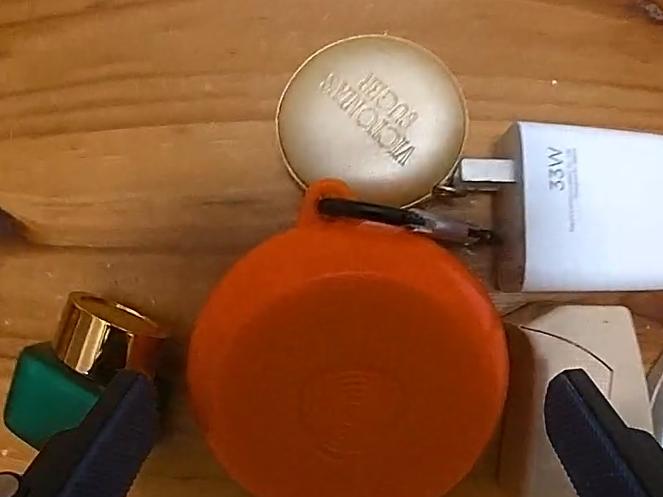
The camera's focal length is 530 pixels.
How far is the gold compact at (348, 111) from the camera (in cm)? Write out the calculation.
Real size ≈ 5.1 cm
Opposite edges: (281, 97), (465, 137)
Size in the image = sqrt((465 - 281)^2 + (137 - 97)^2) = 188 px
Depth = focal length * real size / size in the image = 530 * 5.1 / 188 = 14.4 cm
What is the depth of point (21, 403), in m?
0.111
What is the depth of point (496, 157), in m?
0.149
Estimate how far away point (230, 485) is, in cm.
14.4
